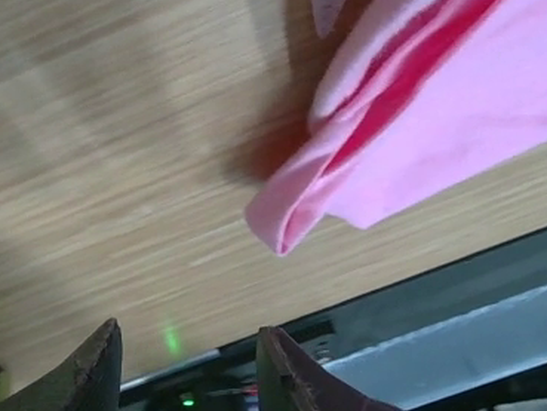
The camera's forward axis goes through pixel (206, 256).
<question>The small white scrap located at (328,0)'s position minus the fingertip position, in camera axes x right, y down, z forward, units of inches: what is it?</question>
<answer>(1.3, -3.1, -0.5)</answer>
